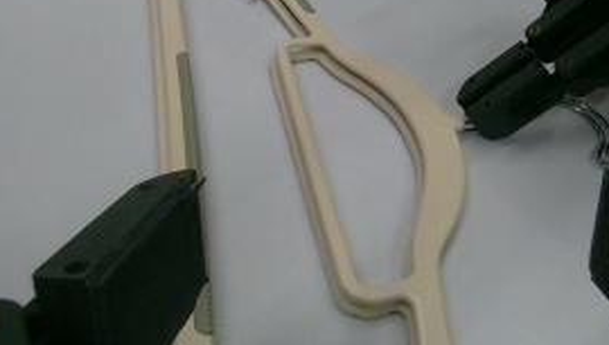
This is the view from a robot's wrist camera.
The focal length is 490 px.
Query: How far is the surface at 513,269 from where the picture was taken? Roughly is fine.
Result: about 18 cm
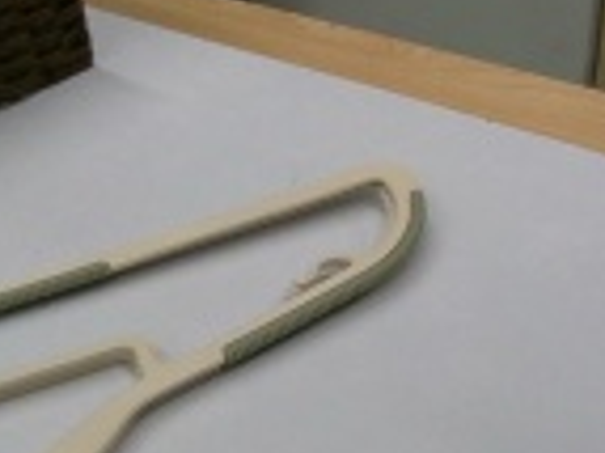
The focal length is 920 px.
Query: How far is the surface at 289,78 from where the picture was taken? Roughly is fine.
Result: about 52 cm
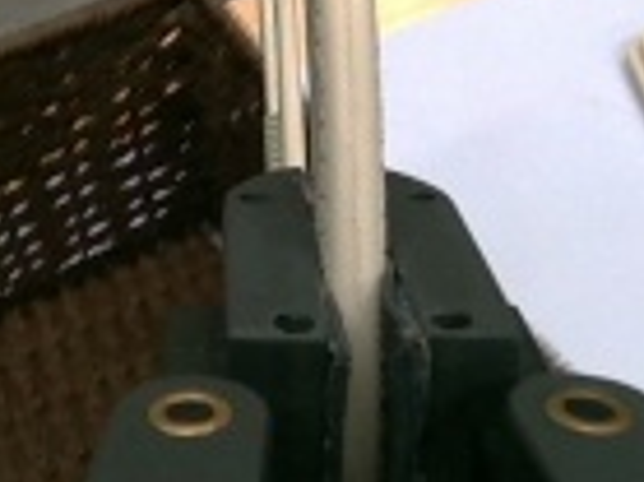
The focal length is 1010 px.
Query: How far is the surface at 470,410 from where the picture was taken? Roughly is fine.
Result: about 8 cm
